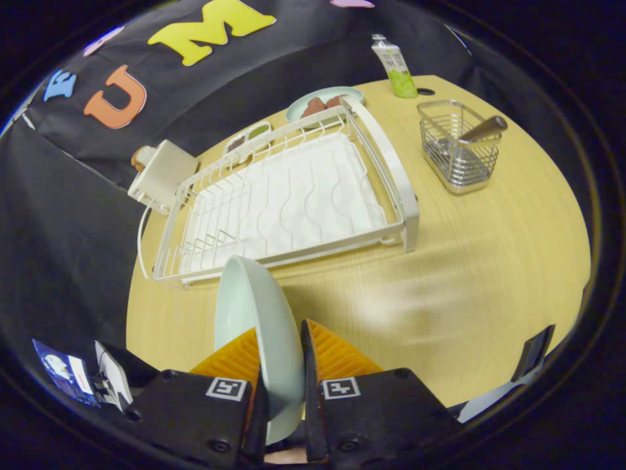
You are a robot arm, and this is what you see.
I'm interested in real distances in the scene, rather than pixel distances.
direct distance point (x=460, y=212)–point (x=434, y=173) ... 7.8 centimeters.
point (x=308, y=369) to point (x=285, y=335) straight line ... 2.5 centimeters.
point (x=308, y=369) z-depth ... 8.4 centimeters.
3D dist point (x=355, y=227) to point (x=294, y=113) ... 42.0 centimeters.
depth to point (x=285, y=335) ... 9.9 centimeters.
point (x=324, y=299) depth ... 22.9 centimeters.
